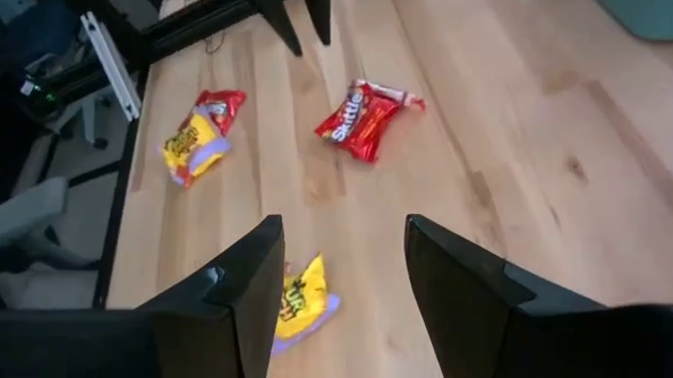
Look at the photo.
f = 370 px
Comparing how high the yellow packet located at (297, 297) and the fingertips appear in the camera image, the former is lower.
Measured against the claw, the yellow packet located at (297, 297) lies left.
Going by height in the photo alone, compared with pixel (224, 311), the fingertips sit higher.
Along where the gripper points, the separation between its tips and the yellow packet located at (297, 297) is 5 in.
